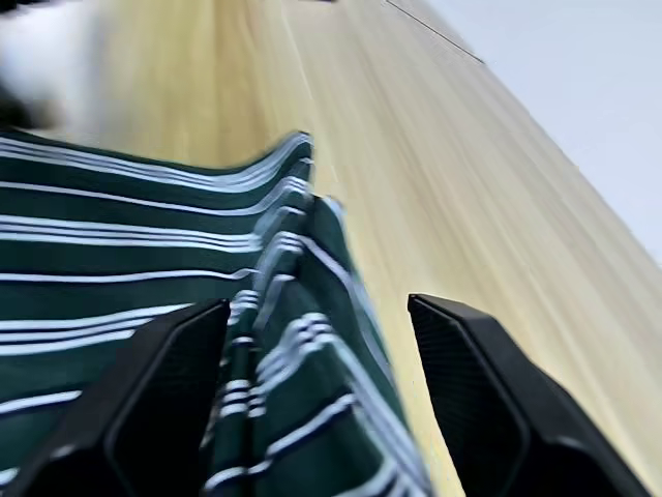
Determine whether point (x=535, y=191) is located at a distance greater than 59 cm from the camera. No.
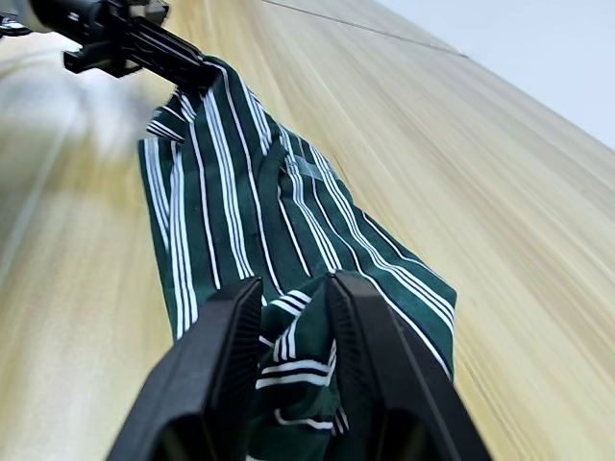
Determine whether point (x=86, y=345) is located at a distance greater than 7 cm from the camera. Yes.
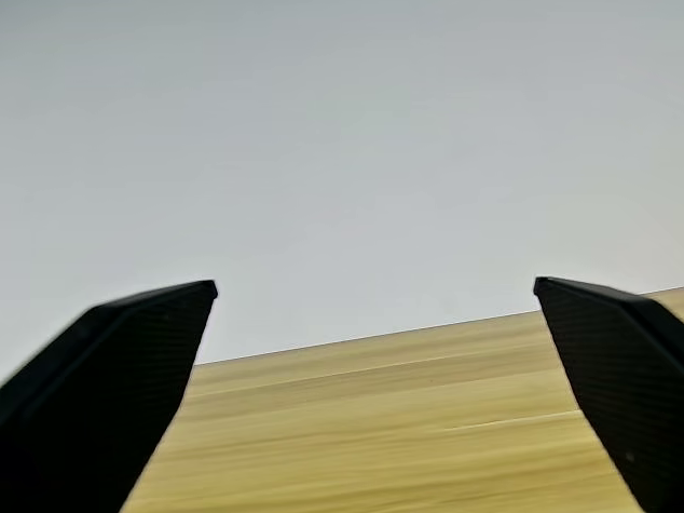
Determine whether point (x=569, y=258) is located at a distance greater than 110 cm from the camera. No.
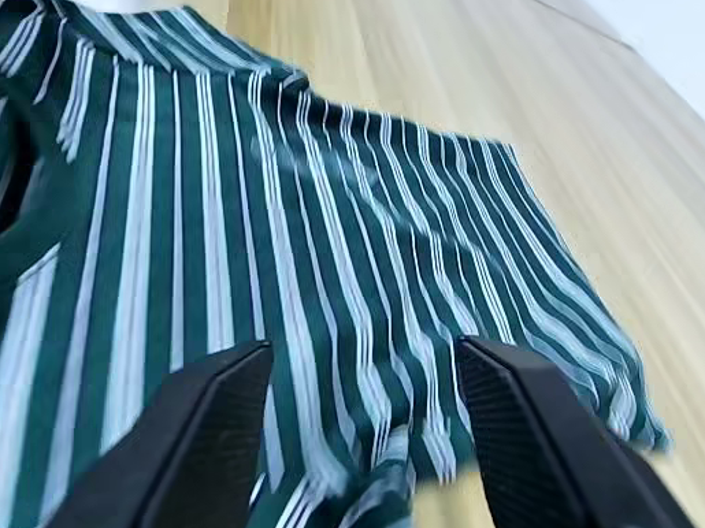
Determine whether point (x=364, y=382) is located at a distance greater than 10 cm from the camera. Yes.
